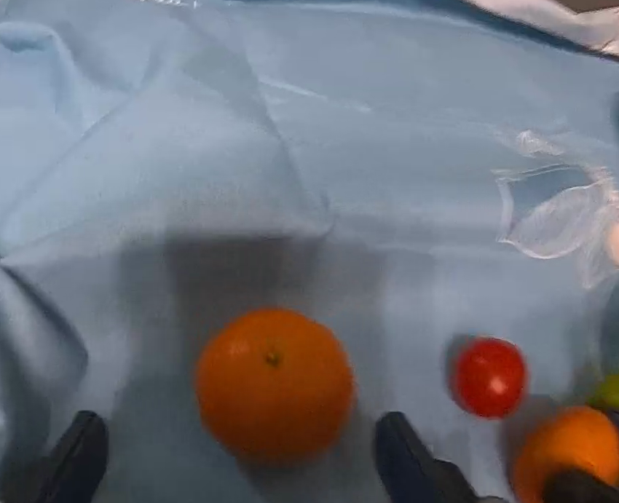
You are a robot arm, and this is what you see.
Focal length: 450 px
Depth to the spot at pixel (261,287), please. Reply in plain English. About 15.1 cm from the camera.
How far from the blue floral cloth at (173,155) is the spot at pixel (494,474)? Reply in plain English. ~16.8 cm
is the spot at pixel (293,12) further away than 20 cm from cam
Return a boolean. true
